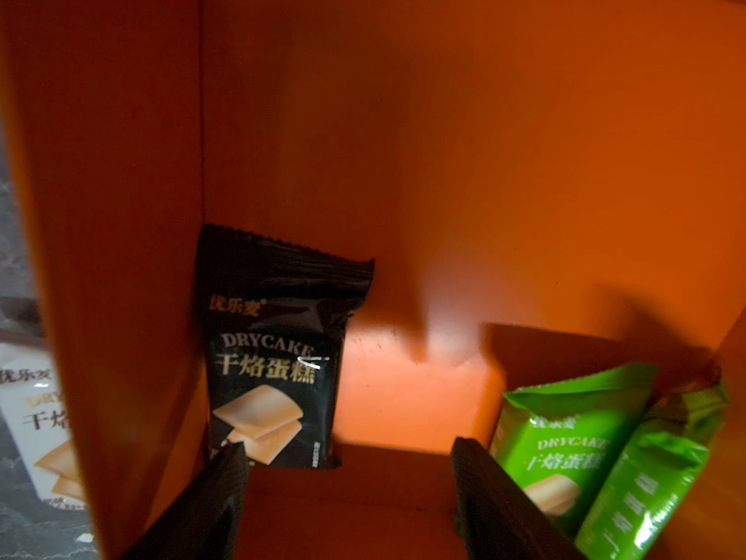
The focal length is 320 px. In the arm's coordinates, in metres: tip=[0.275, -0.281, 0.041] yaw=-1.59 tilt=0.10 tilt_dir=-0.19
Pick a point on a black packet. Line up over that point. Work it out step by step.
Black packet: at (280, 294)
Where the gripper would land: (349, 392)
Error right in the picture ≈ -0.022 m
Error up in the picture ≈ 0.042 m
Picture right, in the arm's axes = (cos(yaw), sin(yaw)) = (cos(-1.59), sin(-1.59)) = (-0.019, -1.000)
Picture up, in the arm's axes = (-sin(yaw), cos(yaw)) = (1.000, -0.019)
Move = error right * picture right + error up * picture up = -0.022 * (-0.019, -1.000) + 0.042 * (1.000, -0.019) = (0.042, 0.021) m
Goal = tip + move = (0.275, -0.281) + (0.042, 0.021) = (0.317, -0.260) m
Distance to move = sqrt(0.042^2 + 0.021^2) = 0.047 m
Already lined up (within 0.02 m)? 0.047 >= 0.02, so no
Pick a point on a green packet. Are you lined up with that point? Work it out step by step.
Green packet: at (663, 459)
Where the gripper would land: (349, 392)
Error right in the picture ≈ 0.091 m
Error up in the picture ≈ 0.001 m
Picture right, in the arm's axes = (cos(yaw), sin(yaw)) = (cos(-1.59), sin(-1.59)) = (-0.019, -1.000)
Picture up, in the arm's axes = (-sin(yaw), cos(yaw)) = (1.000, -0.019)
Move = error right * picture right + error up * picture up = 0.091 * (-0.019, -1.000) + 0.001 * (1.000, -0.019) = (-0.001, -0.091) m
Goal = tip + move = (0.275, -0.281) + (-0.001, -0.091) = (0.274, -0.372) m
Distance to move = sqrt((-0.001)^2 + (-0.091)^2) = 0.091 m
Lined up (within 0.02 m)? 0.091 >= 0.02, so no
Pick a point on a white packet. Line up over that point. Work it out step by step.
White packet: at (16, 358)
Where the gripper would land: (349, 392)
Error right in the picture ≈ -0.107 m
Error up in the picture ≈ 0.022 m
Picture right, in the arm's axes = (cos(yaw), sin(yaw)) = (cos(-1.59), sin(-1.59)) = (-0.019, -1.000)
Picture up, in the arm's axes = (-sin(yaw), cos(yaw)) = (1.000, -0.019)
Move = error right * picture right + error up * picture up = -0.107 * (-0.019, -1.000) + 0.022 * (1.000, -0.019) = (0.024, 0.107) m
Goal = tip + move = (0.275, -0.281) + (0.024, 0.107) = (0.299, -0.174) m
Distance to move = sqrt(0.024^2 + 0.107^2) = 0.110 m
Already lined up (within 0.02 m)? 0.110 >= 0.02, so no
